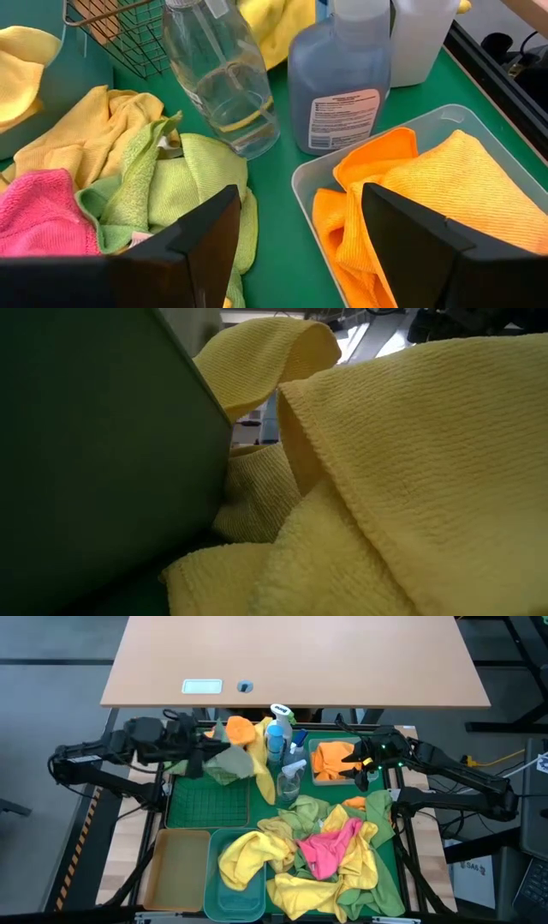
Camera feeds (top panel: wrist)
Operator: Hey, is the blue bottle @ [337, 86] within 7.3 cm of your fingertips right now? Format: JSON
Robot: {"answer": false}
